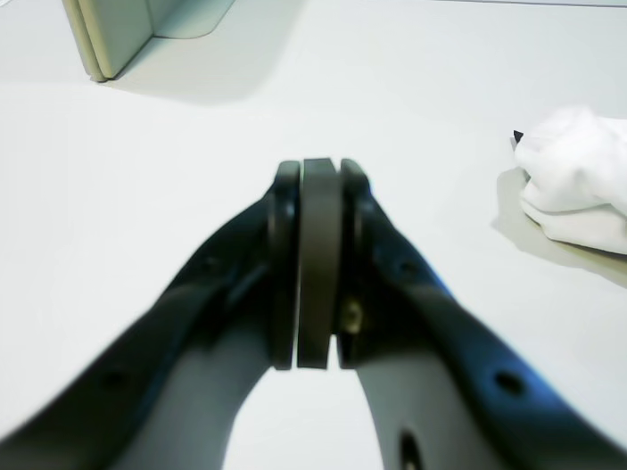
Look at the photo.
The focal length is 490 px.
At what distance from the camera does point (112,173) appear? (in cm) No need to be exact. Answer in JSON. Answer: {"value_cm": 38}
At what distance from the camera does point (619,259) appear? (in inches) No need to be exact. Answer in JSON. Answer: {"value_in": 12}
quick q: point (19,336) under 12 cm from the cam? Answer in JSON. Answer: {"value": false}
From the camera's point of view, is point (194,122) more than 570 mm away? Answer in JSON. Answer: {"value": false}
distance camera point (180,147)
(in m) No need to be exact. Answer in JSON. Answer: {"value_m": 0.40}
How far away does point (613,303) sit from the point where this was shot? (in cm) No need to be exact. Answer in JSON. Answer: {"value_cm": 28}
